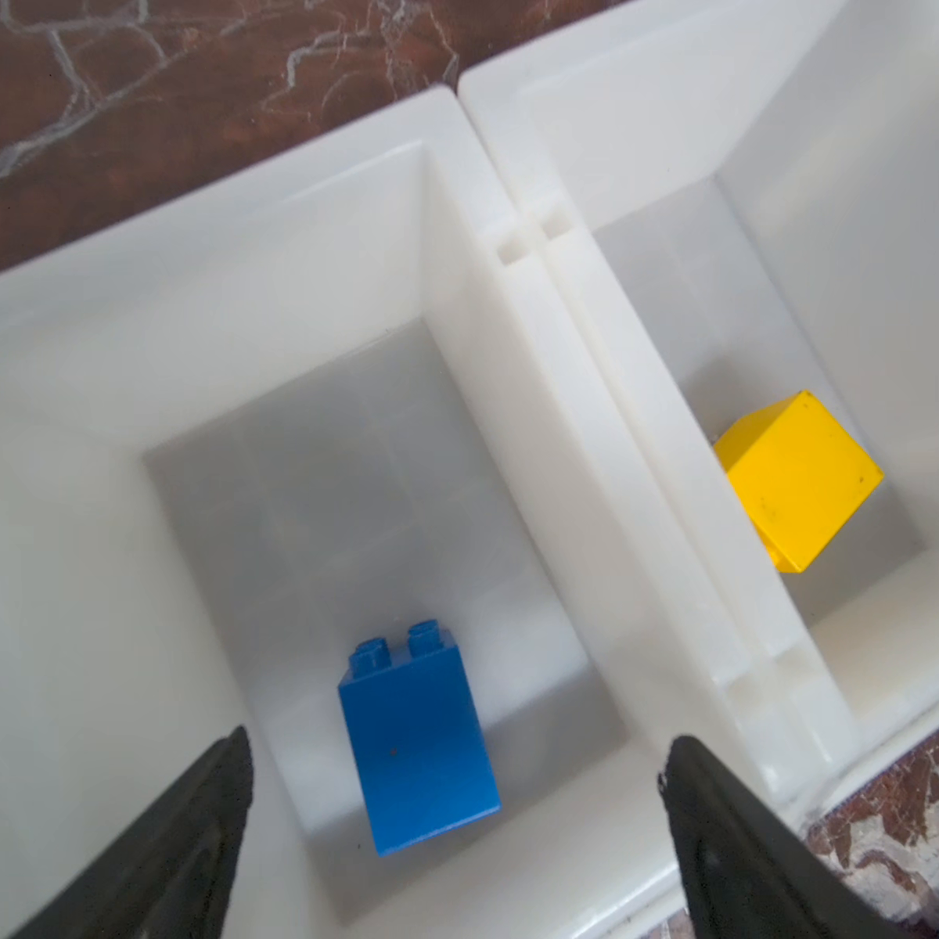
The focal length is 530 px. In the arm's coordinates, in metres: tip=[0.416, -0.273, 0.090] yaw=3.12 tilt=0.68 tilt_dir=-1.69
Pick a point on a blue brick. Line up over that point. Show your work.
Blue brick: pixel (413, 754)
Where the gripper would land: (444, 716)
Gap right in the image: about -0.008 m
Gap up in the image: about -0.008 m
Image right, in the arm's axes = (cos(yaw), sin(yaw)) = (cos(3.12), sin(3.12)) = (-1.000, 0.022)
Image up, in the arm's axes = (-sin(yaw), cos(yaw)) = (-0.022, -1.000)
Move = gap right * image right + gap up * image up = -0.008 * (-1.000, 0.022) + (-0.008) * (-0.022, -1.000) = (0.008, 0.008) m
Goal = tip + move = (0.416, -0.273) + (0.008, 0.008) = (0.424, -0.265) m
Distance to move = sqrt(0.008^2 + 0.008^2) = 0.011 m
Lined up before moving (within 0.02 m)? 0.011 < 0.02, so yes
